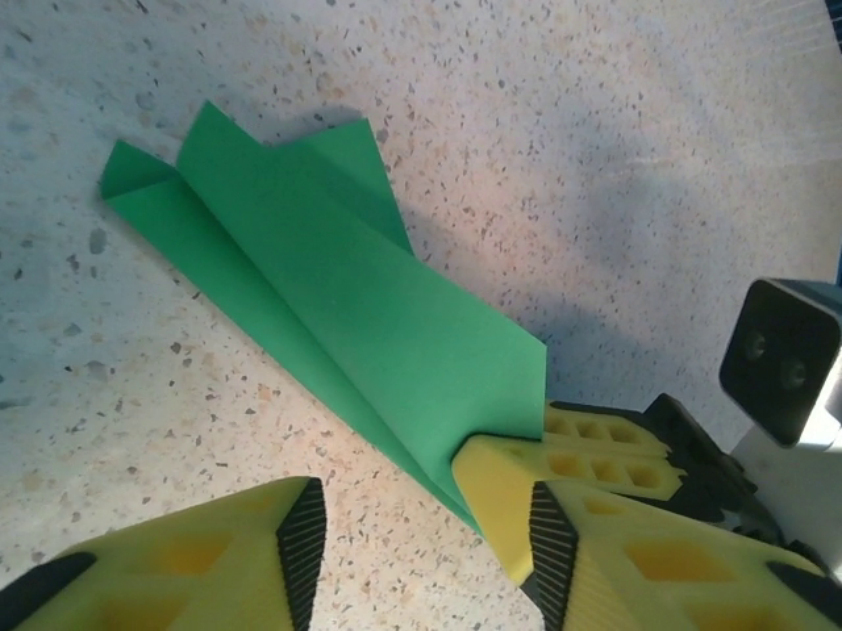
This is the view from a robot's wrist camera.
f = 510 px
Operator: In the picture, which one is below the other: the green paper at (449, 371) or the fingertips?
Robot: the fingertips
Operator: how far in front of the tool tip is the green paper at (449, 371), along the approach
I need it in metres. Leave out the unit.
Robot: 0.052
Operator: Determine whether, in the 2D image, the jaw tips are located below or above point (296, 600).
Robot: above
